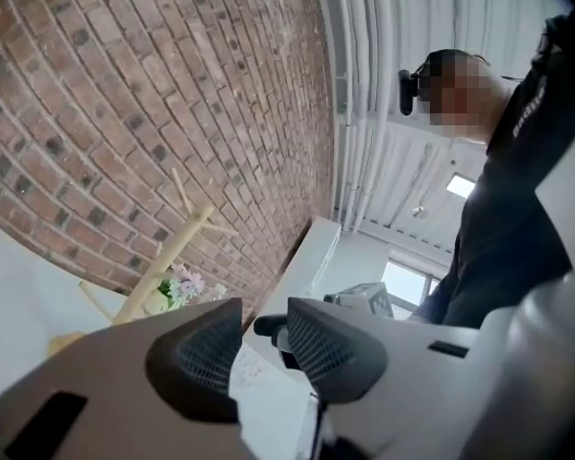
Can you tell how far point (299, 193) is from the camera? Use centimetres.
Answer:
127.1 centimetres
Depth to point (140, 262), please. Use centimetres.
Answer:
39.3 centimetres
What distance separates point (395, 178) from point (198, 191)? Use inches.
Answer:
91.9 inches
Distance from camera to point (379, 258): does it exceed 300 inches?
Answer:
Nope
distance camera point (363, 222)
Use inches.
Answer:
115.8 inches
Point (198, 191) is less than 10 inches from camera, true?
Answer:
Nope
